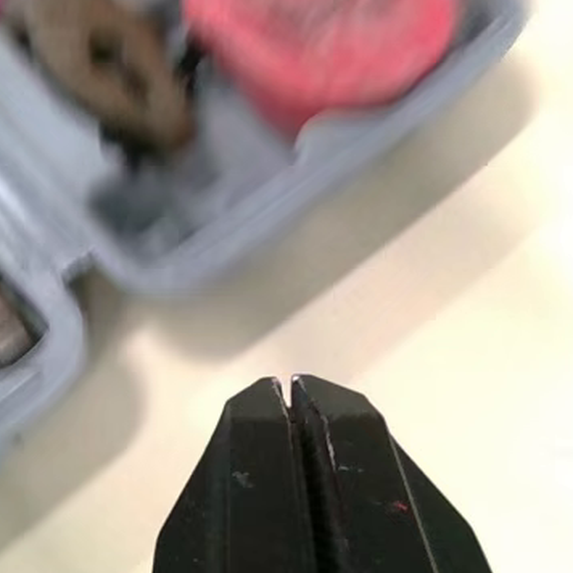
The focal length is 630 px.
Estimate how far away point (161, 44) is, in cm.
14.5
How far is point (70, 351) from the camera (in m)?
0.127
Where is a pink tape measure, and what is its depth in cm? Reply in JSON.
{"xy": [314, 36], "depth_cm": 13.9}
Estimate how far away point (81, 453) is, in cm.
13.3
